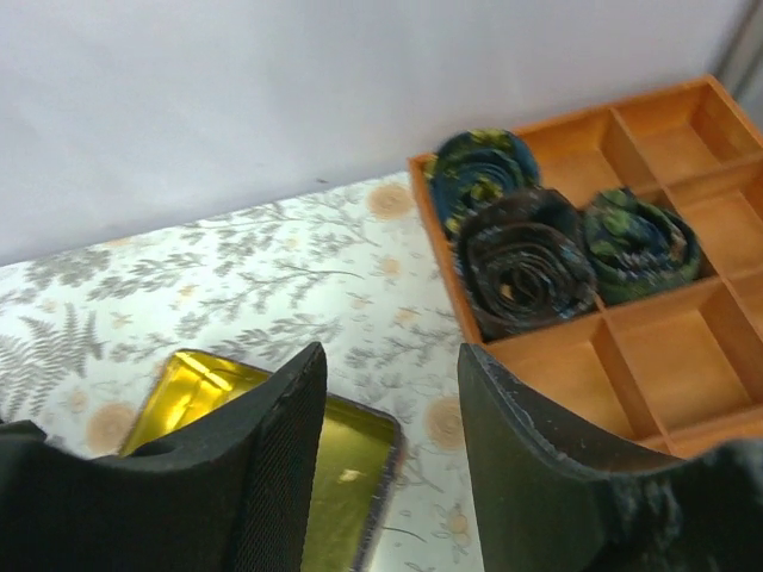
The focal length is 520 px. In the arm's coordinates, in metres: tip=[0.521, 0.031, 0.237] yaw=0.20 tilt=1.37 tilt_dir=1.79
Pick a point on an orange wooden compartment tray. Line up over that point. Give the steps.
Orange wooden compartment tray: at (690, 368)
Going straight down, the gripper lands at: (437, 477)
Error right in the picture ~ 0.181 m
Error up in the picture ~ 0.066 m
Picture right, in the arm's axes = (cos(yaw), sin(yaw)) = (cos(0.20), sin(0.20)) = (0.980, 0.199)
Picture up, in the arm's axes = (-sin(yaw), cos(yaw)) = (-0.199, 0.980)
Move = error right * picture right + error up * picture up = 0.181 * (0.980, 0.199) + 0.066 * (-0.199, 0.980) = (0.164, 0.101) m
New position = tip + move = (0.521, 0.031) + (0.164, 0.101) = (0.685, 0.132) m
Length of the move = sqrt(0.164**2 + 0.101**2) = 0.193 m
Lined up already (within 0.02 m)? 0.193 >= 0.02, so no
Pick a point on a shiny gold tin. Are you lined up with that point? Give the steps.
Shiny gold tin: at (206, 380)
Going straight down, the gripper lands at: (437, 477)
Error right in the picture ~ -0.157 m
Error up in the picture ~ 0.062 m
Picture right, in the arm's axes = (cos(yaw), sin(yaw)) = (cos(0.20), sin(0.20)) = (0.980, 0.199)
Picture up, in the arm's axes = (-sin(yaw), cos(yaw)) = (-0.199, 0.980)
Move = error right * picture right + error up * picture up = -0.157 * (0.980, 0.199) + 0.062 * (-0.199, 0.980) = (-0.166, 0.030) m
New position = tip + move = (0.521, 0.031) + (-0.166, 0.030) = (0.355, 0.061) m
Length of the move = sqrt((-0.166)**2 + 0.030**2) = 0.169 m
Lined up (within 0.02 m)? 0.169 >= 0.02, so no
